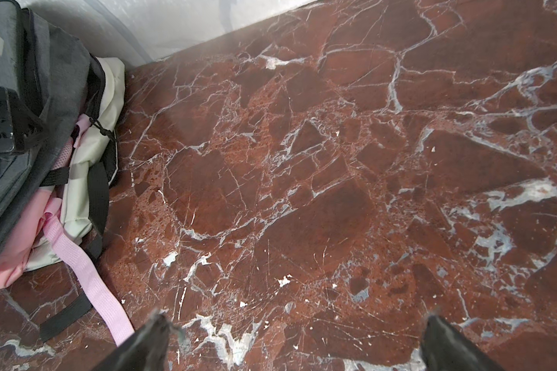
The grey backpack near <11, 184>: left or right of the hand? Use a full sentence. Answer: To grasp the grey backpack near <11, 184>, the jaws have to slide left.
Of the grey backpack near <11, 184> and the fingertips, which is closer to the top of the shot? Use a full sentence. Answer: The grey backpack near <11, 184> is nearer the top of the shot than the fingertips.
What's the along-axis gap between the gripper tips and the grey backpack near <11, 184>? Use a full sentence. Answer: Looking down the gripper's axis, the fingertips are behind the grey backpack near <11, 184> by 23.2 cm.
